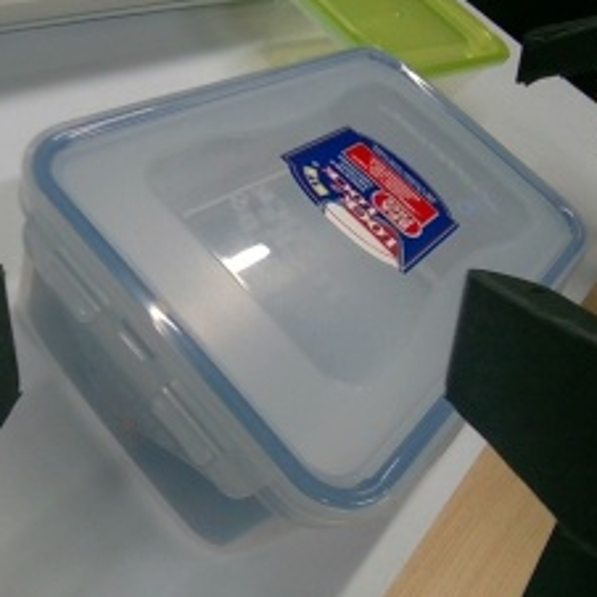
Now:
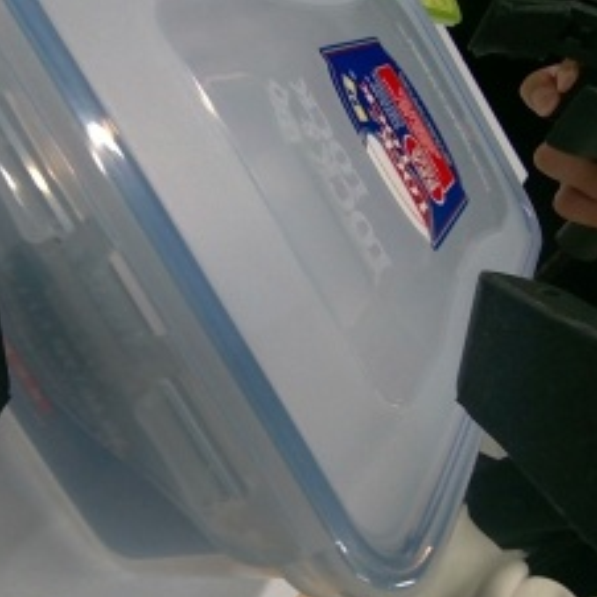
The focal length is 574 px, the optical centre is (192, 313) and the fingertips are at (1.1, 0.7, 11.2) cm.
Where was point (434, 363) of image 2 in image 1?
[399, 354]
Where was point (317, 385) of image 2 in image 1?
[276, 378]
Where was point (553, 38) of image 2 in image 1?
out of view
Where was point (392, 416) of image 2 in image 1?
[349, 393]
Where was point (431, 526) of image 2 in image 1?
[394, 470]
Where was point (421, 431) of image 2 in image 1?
[381, 402]
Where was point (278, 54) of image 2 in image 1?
[245, 166]
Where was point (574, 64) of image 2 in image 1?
out of view
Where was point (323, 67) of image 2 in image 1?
[284, 167]
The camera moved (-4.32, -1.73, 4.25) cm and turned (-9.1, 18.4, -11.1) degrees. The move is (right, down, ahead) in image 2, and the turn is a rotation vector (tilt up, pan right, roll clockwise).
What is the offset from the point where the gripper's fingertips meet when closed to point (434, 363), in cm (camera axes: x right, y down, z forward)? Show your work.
Same point in image 1: (399, 354)
Lens distortion: small
Without the rotation = (399, 354) rotated by (9.1, -18.4, 11.1) degrees = (205, 282)
Parallax in x = 205 - 434 = -229 px
Pixels from centre = 205 - 192 = 13 px
Depth = (focal length * move right - pixels from centre * move ahead) / parallax = (574 * (-4.32) - 13 * 4.25) / (-229) = (-2479.68 - 55.25) / (-229) = -2534.93 / (-229) = 11.1 cm
Right of the camera = (x - centre x) * depth / focal length = (434 - 192) * 11.1 / 574 = 4.7 cm
Down from the camera = (y - centre y) * depth / focal length = (363 - 313) * 11.1 / 574 = 1.0 cm
Offset = (right, down, depth) - fingertips = (4.7, 1.0, 11.1) - (1.1, 0.7, 11.2) = (3.6, 0.3, -0.1) cm
Would the fingertips close on that exact spot? maybe
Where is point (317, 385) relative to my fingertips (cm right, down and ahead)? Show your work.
Same point in image 1: (276, 378)
Lens distortion: small
Without the rotation = (276, 378) rotated by (9.1, -18.4, 11.1) degrees = (86, 283)
Parallax in x = 86 - 317 = -231 px
Pixels from centre = 86 - 192 = -106 px
Depth = (focal length * move right - pixels from centre * move ahead) / parallax = (574 * (-4.32) - (-106) * 4.25) / (-231) = (-2479.68 - (-450.5)) / (-231) = -2029.18 / (-231) = 8.8 cm
Right of the camera = (x - centre x) * depth / focal length = (317 - 192) * 8.8 / 574 = 1.9 cm
Down from the camera = (y - centre y) * depth / focal length = (385 - 313) * 8.8 / 574 = 1.1 cm
Offset = (right, down, depth) - fingertips = (1.9, 1.1, 8.8) - (1.1, 0.7, 11.2) = (0.8, 0.4, -2.4) cm
Would the fingertips close on that exact spot? yes
